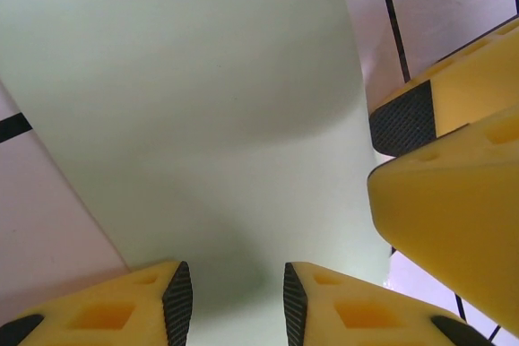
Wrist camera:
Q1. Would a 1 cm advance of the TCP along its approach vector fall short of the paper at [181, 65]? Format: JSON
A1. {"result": true}

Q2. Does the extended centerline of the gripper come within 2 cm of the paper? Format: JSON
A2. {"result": false}

